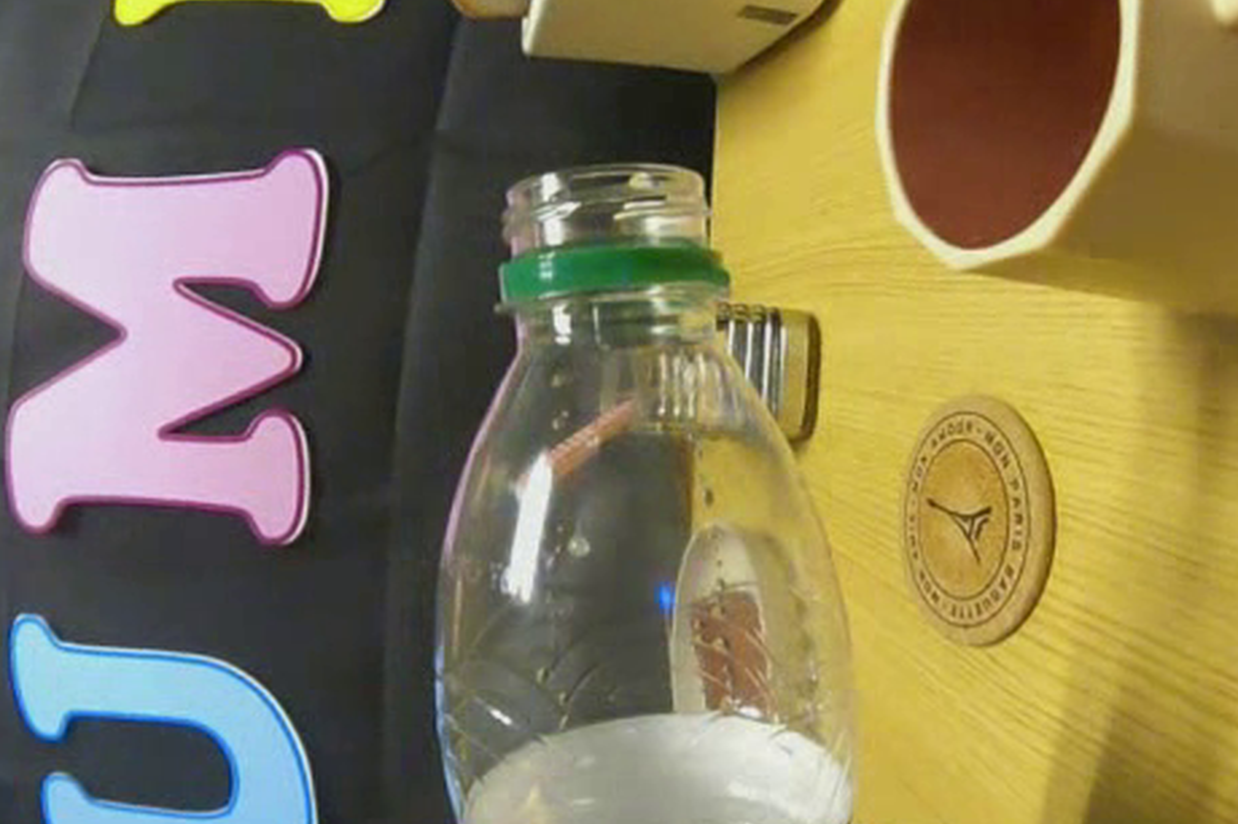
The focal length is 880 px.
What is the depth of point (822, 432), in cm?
42.9
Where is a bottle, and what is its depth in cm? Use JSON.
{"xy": [641, 636], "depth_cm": 10.2}
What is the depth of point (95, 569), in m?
0.595
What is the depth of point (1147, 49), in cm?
9.4
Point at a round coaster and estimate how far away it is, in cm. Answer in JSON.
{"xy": [975, 488], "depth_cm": 30.0}
